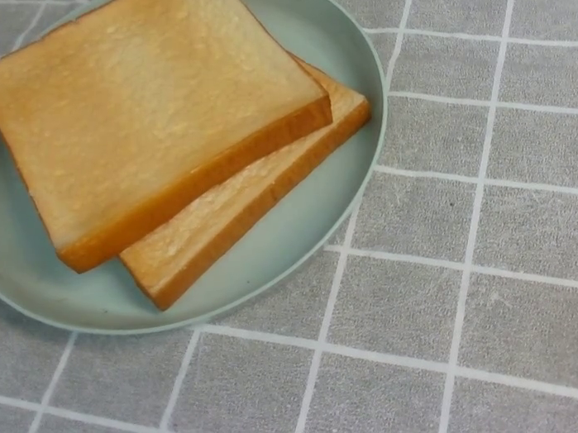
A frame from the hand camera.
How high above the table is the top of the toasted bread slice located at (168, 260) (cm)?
2.8 centimetres
